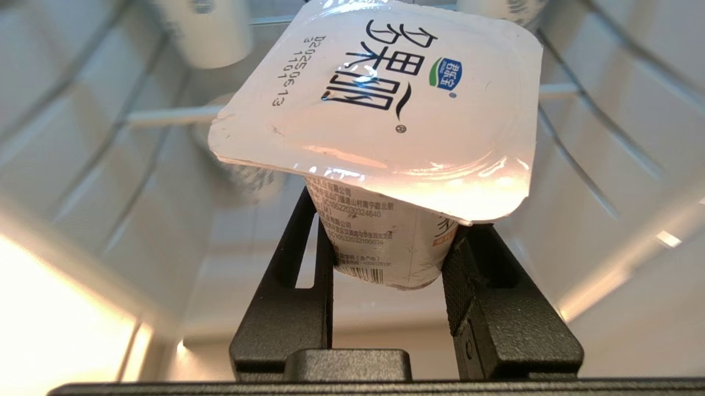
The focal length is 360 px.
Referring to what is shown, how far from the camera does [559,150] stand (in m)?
0.243

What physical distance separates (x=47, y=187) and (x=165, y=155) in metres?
0.102

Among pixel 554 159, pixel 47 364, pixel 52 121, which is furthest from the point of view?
pixel 47 364

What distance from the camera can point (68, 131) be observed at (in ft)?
0.637

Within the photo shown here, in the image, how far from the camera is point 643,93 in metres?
0.171

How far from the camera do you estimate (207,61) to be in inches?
10.22

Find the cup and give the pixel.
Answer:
(385,120)

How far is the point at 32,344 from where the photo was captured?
35.0 cm

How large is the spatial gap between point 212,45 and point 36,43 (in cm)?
9.8

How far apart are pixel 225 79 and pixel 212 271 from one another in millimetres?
170

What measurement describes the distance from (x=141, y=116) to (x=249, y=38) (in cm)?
9.6

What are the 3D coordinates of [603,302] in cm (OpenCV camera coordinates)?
(15.3, 6.3, 21.8)

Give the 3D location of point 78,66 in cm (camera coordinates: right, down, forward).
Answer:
(-15.4, -7.4, 20.0)

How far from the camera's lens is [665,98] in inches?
6.31

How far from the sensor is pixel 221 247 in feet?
1.129

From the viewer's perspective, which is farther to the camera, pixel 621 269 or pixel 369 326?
pixel 369 326

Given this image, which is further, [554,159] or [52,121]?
[554,159]

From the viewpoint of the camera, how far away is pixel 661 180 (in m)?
0.169
